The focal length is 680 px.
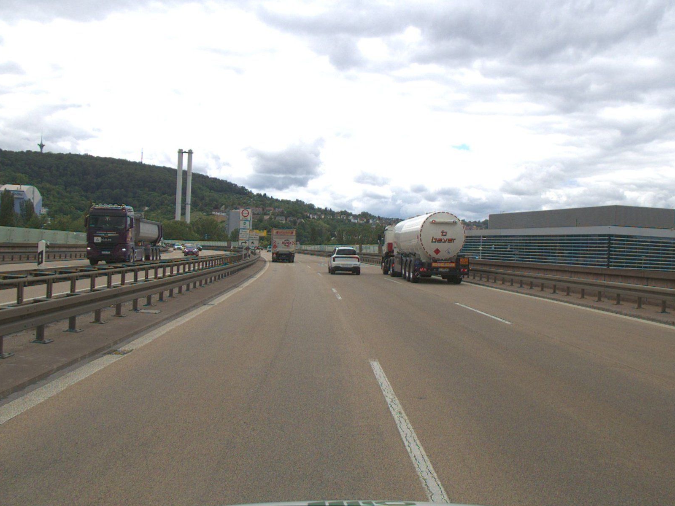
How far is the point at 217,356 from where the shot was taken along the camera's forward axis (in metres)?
9.75

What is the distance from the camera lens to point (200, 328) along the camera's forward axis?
13.1 m

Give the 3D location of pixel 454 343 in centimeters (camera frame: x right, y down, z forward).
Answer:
(200, 146, 1165)

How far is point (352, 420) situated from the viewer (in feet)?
20.7

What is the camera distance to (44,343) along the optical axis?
9828 millimetres

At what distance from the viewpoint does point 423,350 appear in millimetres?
10719

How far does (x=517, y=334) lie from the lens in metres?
13.1

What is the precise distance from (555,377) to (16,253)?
40.7 metres

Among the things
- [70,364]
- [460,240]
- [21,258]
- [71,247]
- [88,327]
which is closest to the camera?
[70,364]

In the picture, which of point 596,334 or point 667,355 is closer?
point 667,355

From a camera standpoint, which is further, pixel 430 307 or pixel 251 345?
pixel 430 307

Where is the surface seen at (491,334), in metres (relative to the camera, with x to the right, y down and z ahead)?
(2.93, 1.48, 13.01)

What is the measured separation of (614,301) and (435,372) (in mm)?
14819

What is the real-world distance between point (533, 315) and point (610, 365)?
768 centimetres

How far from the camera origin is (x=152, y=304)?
1669 centimetres

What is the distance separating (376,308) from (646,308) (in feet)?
24.4

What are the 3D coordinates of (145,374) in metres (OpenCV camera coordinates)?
(-2.32, 1.40, 8.20)

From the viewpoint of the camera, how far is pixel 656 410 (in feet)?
22.7

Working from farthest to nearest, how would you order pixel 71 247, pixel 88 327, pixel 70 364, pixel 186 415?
1. pixel 71 247
2. pixel 88 327
3. pixel 70 364
4. pixel 186 415

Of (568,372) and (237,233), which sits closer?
(568,372)

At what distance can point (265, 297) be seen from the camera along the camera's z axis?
2153 centimetres

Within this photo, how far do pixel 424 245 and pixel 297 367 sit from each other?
2346 centimetres

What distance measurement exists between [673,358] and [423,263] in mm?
22339
